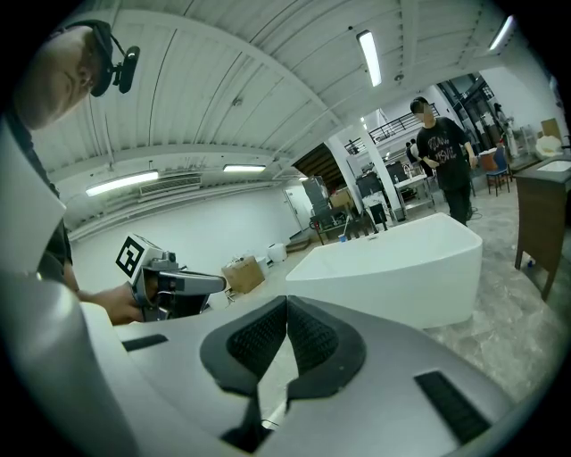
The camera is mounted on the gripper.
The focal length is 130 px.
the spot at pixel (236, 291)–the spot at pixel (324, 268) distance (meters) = 2.63
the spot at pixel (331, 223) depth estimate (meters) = 3.54
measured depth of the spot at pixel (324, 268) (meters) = 1.08
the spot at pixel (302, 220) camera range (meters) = 5.39
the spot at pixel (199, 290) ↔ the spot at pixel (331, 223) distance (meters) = 3.63
